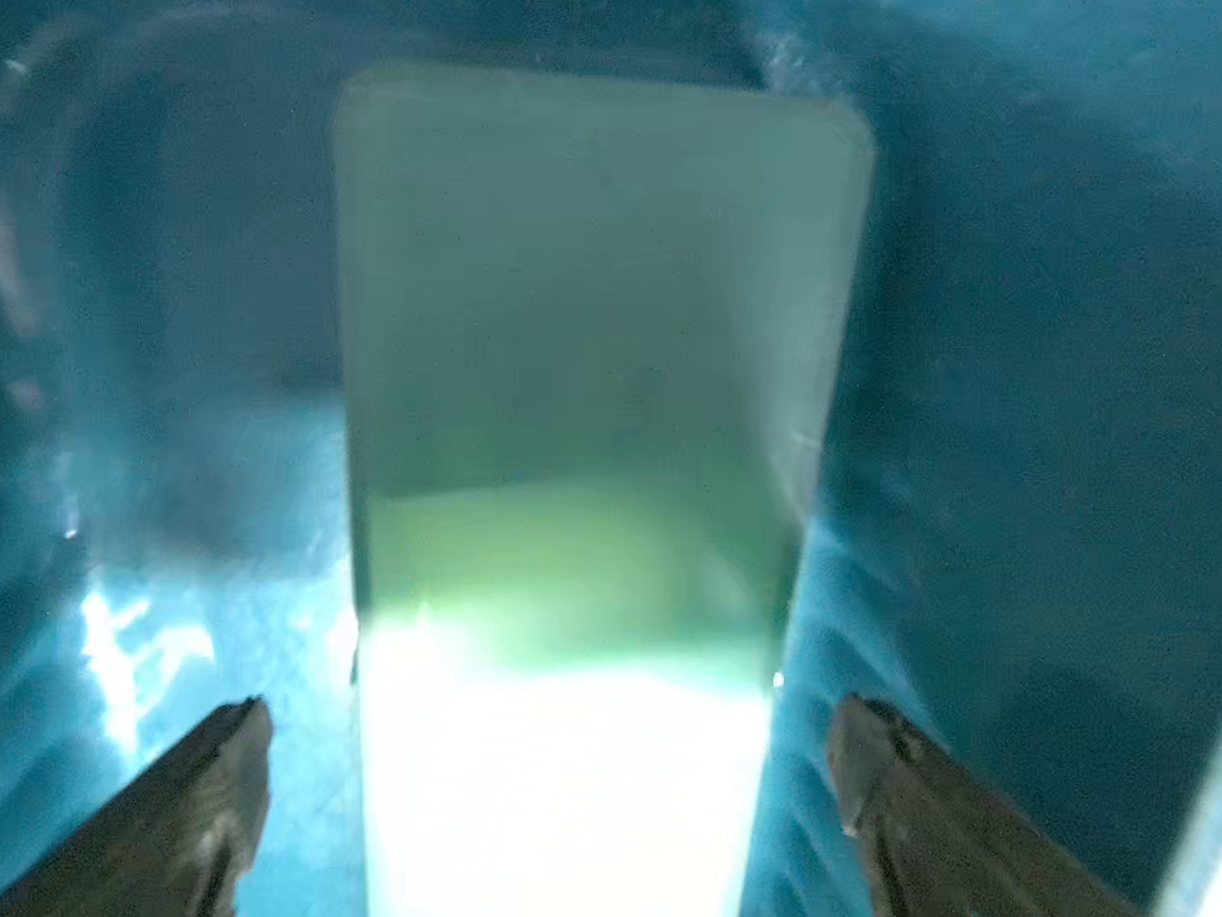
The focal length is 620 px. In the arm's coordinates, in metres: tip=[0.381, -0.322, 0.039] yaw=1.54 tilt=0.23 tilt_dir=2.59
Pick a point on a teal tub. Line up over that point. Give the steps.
Teal tub: pixel (9, 218)
Going straight down, the gripper lands at: (566, 711)
Error right in the image ≈ -0.079 m
Error up in the image ≈ 0.073 m
Image right, in the arm's axes = (cos(yaw), sin(yaw)) = (cos(1.54), sin(1.54)) = (0.031, 1.000)
Image up, in the arm's axes = (-sin(yaw), cos(yaw)) = (-1.000, 0.031)
Move = error right × image right + error up × image up = -0.079 × (0.031, 1.000) + 0.073 × (-1.000, 0.031) = (-0.075, -0.077) m
New position = tip + move = (0.381, -0.322) + (-0.075, -0.077) = (0.306, -0.399) m
Distance to move = √((-0.075)² + (-0.077)²) = 0.107 m
Lined up before the move (within 0.02 m)? 0.107 ≥ 0.02, so no
